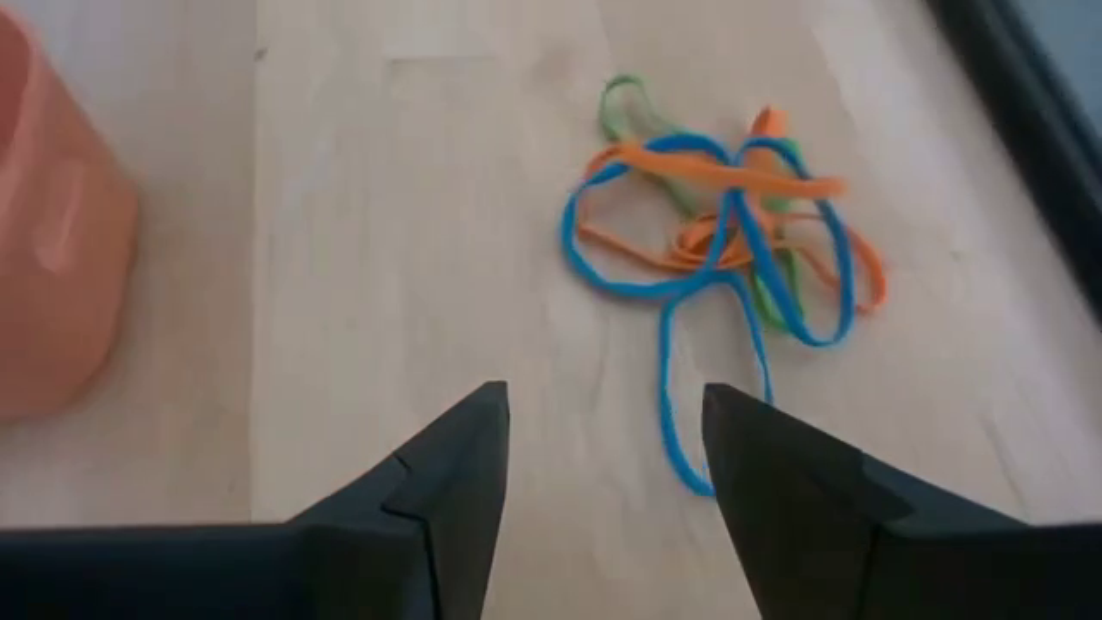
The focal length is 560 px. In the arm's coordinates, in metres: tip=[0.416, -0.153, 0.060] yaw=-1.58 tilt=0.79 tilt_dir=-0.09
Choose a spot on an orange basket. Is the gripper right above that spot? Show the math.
Orange basket: pixel (66, 190)
Going straight down, the gripper lands at: (568, 465)
Gap right in the image ≈ -0.133 m
Gap up in the image ≈ 0.059 m
Image right, in the arm's axes = (cos(yaw), sin(yaw)) = (cos(-1.58), sin(-1.58)) = (-0.009, -1.000)
Image up, in the arm's axes = (-sin(yaw), cos(yaw)) = (1.000, -0.009)
Move = gap right · image right + gap up · image up = -0.133 · (-0.009, -1.000) + 0.059 · (1.000, -0.009) = (0.060, 0.132) m
New position = tip + move = (0.416, -0.153) + (0.060, 0.132) = (0.476, -0.021) m
Length of the move = √(0.060² + 0.132²) = 0.145 m
Lined up (within 0.02 m)? 0.145 ≥ 0.02, so no
